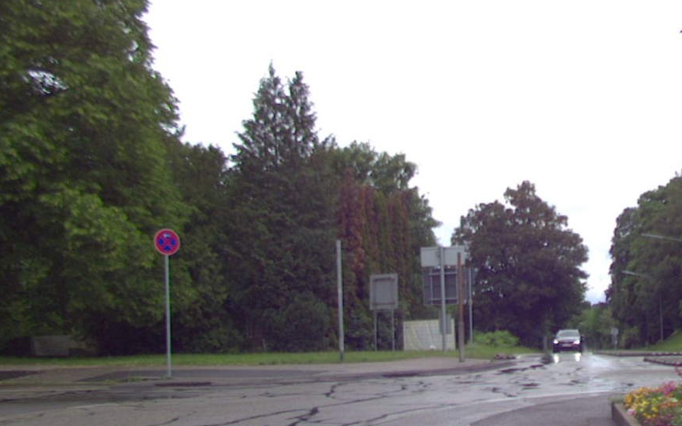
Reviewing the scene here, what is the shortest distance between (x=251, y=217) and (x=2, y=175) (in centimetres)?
1330

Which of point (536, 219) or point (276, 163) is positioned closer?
point (276, 163)

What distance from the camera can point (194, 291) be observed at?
30613mm

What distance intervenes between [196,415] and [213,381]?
21.0 feet

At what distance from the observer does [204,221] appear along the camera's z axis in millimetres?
37438

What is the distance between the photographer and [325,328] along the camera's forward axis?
35717 mm

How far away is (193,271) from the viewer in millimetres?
36942

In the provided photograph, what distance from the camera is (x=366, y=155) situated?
53726 mm

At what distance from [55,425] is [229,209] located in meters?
26.1

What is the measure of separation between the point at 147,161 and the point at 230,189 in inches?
475

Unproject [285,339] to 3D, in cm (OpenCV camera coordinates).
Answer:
(-234, 543, 3529)

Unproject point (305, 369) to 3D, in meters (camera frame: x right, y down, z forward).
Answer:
(-0.90, 4.04, 21.00)

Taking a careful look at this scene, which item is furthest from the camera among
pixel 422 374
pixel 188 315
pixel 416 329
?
pixel 416 329

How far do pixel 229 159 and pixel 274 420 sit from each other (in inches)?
1081

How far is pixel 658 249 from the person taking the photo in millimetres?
71618

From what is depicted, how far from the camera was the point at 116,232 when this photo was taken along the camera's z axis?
942 inches

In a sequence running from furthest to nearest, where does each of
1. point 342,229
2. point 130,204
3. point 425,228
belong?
point 425,228, point 342,229, point 130,204

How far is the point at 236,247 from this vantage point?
37.7m

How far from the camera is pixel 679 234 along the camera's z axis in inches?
2862

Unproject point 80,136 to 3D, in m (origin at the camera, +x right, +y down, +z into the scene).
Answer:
(-8.37, -2.33, 28.68)

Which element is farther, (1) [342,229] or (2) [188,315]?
(1) [342,229]

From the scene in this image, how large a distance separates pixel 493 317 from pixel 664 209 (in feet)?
67.2

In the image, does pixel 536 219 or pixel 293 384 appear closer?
pixel 293 384
